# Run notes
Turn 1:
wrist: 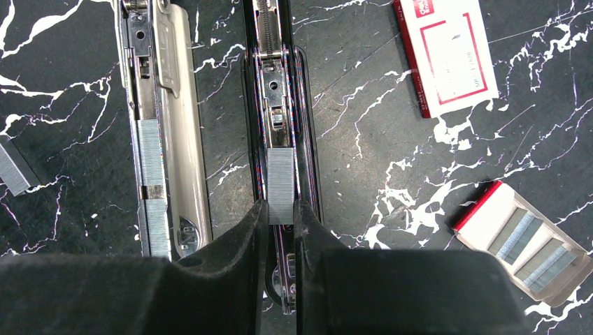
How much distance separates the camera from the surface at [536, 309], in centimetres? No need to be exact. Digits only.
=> 19
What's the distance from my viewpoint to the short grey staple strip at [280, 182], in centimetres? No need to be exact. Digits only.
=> 15
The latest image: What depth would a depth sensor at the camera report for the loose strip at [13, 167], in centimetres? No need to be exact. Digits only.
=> 18
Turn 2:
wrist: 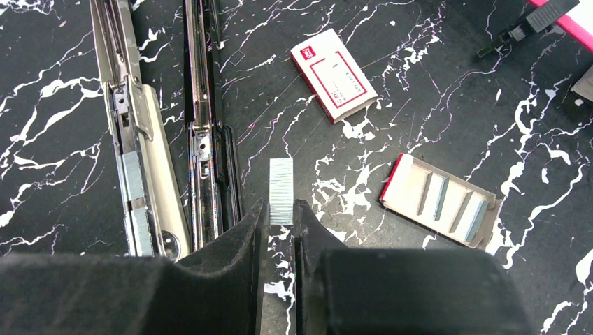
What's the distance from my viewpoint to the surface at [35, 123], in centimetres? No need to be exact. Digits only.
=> 25
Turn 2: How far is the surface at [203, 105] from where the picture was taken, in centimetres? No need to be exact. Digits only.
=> 22
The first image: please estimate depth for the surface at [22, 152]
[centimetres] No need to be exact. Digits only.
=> 18
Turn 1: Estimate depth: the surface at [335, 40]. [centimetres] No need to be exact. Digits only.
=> 17
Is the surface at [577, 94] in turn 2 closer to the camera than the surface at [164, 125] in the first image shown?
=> No.
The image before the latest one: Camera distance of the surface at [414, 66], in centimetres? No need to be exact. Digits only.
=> 17
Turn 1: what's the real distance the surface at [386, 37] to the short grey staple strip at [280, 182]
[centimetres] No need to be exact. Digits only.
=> 10
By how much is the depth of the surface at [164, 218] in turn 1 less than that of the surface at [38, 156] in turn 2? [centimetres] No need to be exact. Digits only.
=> 8
